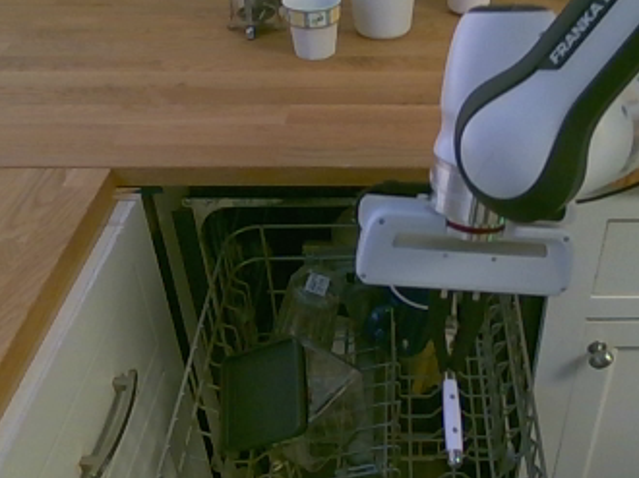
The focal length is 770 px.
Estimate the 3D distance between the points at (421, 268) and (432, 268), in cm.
1.1
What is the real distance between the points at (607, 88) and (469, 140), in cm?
9.9
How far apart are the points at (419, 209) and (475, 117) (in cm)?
17.7
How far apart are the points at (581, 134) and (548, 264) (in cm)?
23.2
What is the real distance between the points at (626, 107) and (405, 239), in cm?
22.4
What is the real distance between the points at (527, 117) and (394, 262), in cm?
23.6
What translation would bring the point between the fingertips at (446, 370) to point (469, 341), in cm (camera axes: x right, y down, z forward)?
2.1, -3.2, -2.7
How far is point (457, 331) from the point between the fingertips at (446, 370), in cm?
5.0
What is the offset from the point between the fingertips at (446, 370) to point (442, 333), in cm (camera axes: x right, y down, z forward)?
-0.6, -4.0, -3.2
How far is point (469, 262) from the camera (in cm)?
69.9
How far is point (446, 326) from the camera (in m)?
0.735
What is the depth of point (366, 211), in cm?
68.9
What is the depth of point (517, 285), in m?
0.711
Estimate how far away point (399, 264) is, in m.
0.697
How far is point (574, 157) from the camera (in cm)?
49.7
